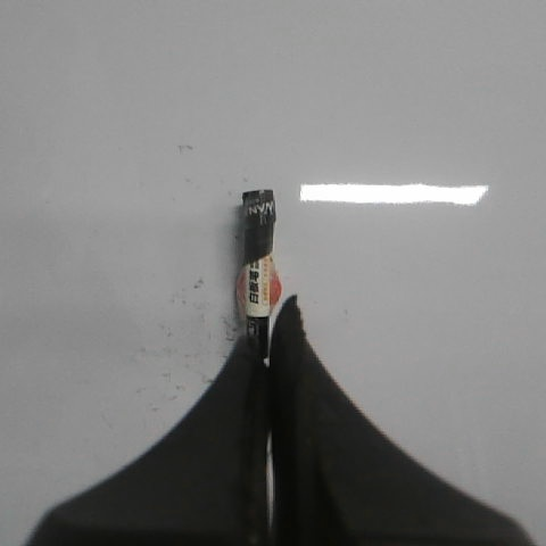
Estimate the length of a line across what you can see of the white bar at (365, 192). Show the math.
Physical size ≈ 12.1 cm
Endpoints: (300, 192), (482, 194)
Apparent size = √((482 − 300)² + (194 − 192)²) = 182 px
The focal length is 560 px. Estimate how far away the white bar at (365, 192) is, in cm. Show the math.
Depth = focal length × physical size / apparent size = 560 × 12.1 / 182 = 37.2 cm
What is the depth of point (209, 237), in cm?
37.3
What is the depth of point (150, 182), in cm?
36.9
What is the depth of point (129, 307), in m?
0.38
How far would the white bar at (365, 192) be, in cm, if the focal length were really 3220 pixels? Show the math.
Depth = focal length × physical size / apparent size = 3220 × 12.1 / 182 = 214.1 cm
